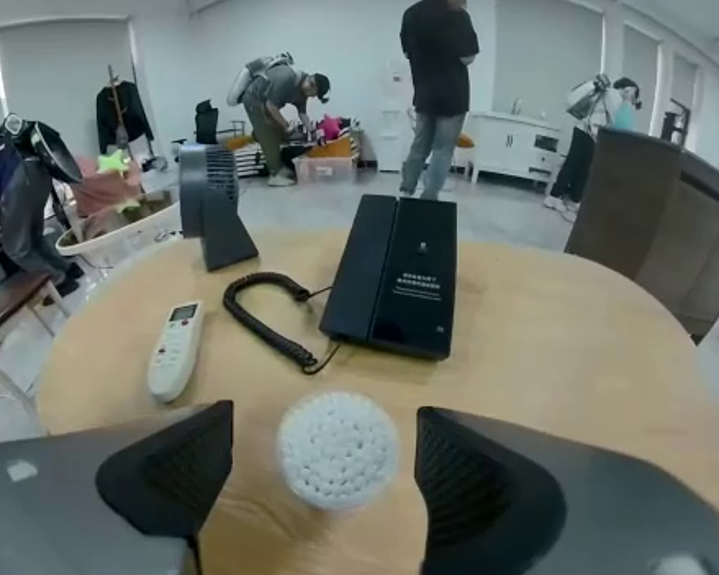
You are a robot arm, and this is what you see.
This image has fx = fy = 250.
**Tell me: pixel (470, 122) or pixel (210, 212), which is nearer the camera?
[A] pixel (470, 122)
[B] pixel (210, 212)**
[B]

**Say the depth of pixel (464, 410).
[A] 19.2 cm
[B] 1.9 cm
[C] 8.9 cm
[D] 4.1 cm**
[A]

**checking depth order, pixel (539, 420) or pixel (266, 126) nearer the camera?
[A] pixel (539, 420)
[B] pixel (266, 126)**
[A]

